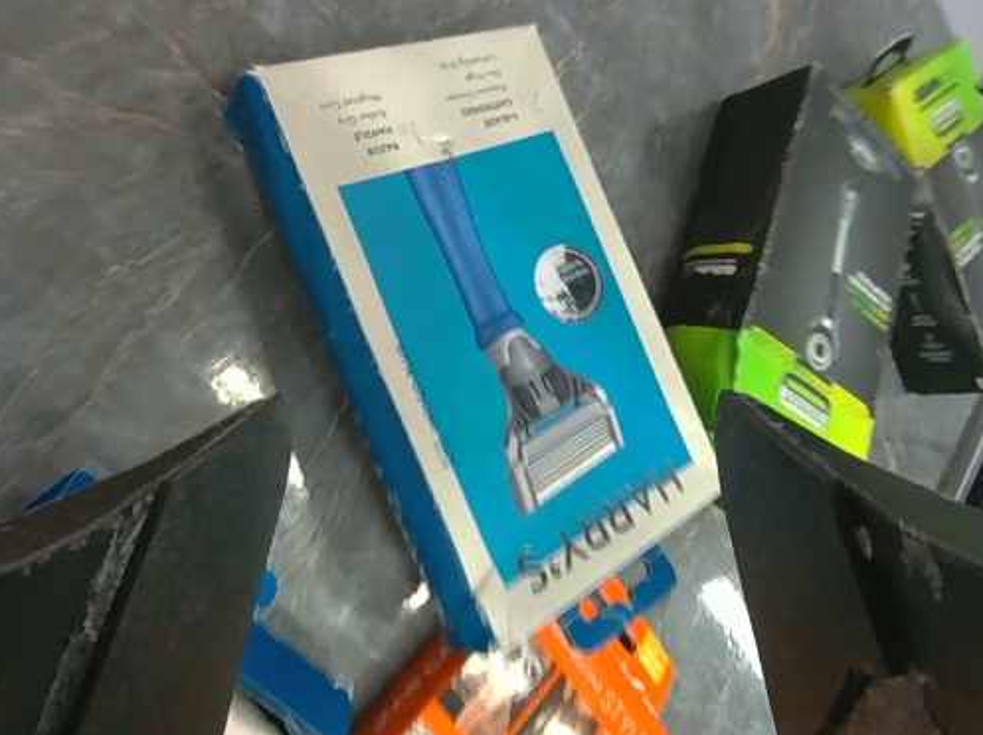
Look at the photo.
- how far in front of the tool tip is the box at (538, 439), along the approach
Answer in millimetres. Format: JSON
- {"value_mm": 50}
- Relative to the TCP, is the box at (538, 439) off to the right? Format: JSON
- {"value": true}
